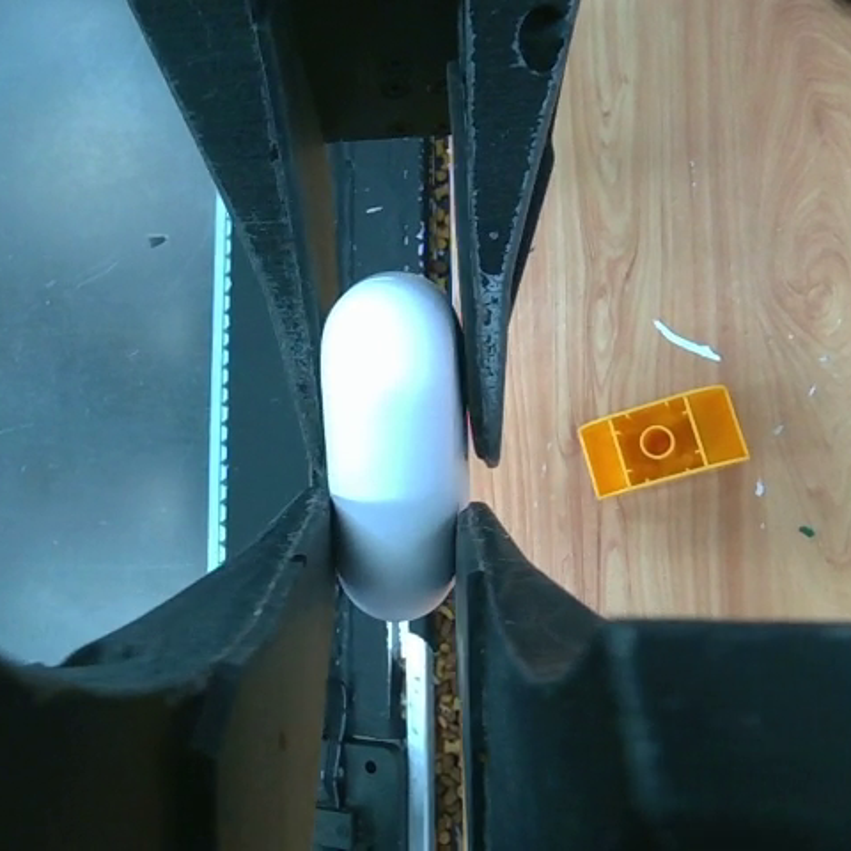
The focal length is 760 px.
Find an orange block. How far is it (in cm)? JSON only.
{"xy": [671, 438], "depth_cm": 29.9}
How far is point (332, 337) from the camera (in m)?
0.13
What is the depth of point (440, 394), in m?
0.13
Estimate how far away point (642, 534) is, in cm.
33.9
